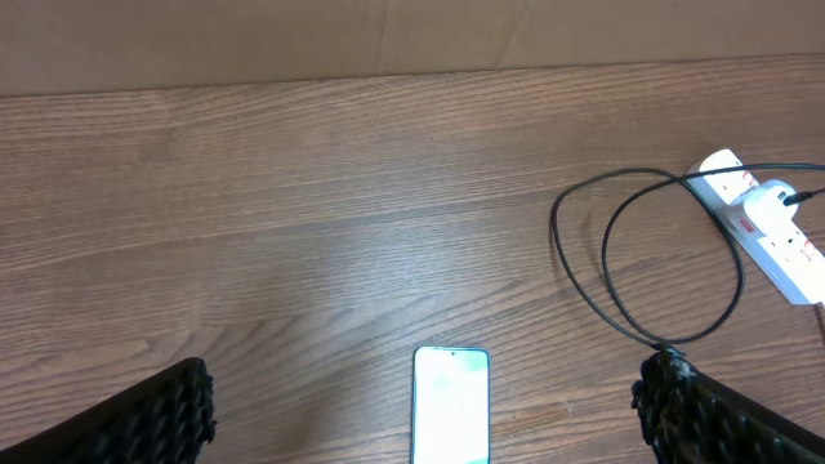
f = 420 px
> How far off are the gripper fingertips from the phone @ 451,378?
around 33.6 cm
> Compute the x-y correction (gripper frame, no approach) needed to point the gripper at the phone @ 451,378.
right by 3.8 cm and down by 23.7 cm
